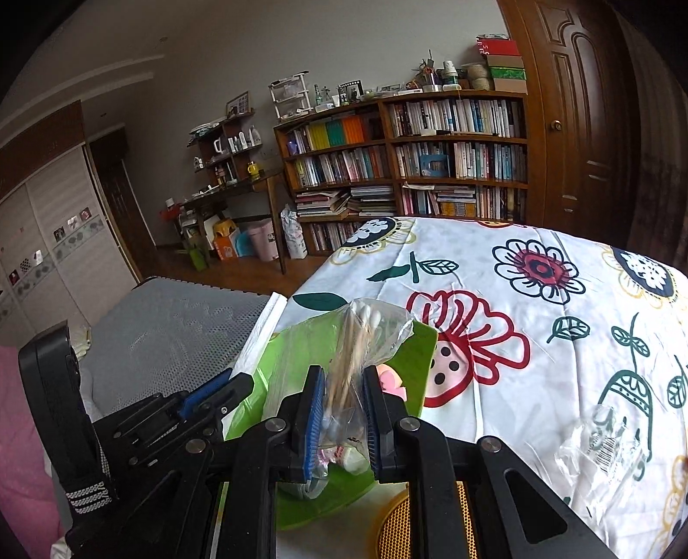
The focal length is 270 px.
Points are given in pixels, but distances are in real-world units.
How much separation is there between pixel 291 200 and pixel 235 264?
2.884 ft

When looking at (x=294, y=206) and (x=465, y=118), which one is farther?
(x=294, y=206)

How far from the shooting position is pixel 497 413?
0.179 meters

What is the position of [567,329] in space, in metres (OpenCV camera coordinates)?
(0.253, 0.049, 0.219)

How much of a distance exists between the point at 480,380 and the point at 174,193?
147.44 inches

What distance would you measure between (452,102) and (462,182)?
18.71 inches

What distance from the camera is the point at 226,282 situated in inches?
83.67

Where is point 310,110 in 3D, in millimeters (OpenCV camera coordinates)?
(-222, -1128, 1511)

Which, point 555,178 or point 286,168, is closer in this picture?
point 555,178

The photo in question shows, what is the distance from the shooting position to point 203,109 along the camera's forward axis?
2.006 metres

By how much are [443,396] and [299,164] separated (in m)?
1.900

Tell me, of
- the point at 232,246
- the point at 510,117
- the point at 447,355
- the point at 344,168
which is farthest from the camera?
the point at 232,246

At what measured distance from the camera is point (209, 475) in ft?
0.182

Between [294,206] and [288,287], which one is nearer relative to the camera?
[288,287]

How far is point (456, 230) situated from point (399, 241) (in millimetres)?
109

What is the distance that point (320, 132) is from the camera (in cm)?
162.0

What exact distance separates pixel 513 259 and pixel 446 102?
50.46 inches

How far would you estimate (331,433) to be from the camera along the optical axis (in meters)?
0.103

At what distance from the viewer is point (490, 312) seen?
0.896 ft

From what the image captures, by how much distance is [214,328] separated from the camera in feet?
3.014

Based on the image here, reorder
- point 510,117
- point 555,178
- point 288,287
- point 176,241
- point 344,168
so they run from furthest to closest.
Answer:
point 176,241
point 288,287
point 344,168
point 555,178
point 510,117

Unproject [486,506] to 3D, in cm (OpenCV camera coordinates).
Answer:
(3.7, 5.6, 4.1)

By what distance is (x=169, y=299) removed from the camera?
1252 millimetres
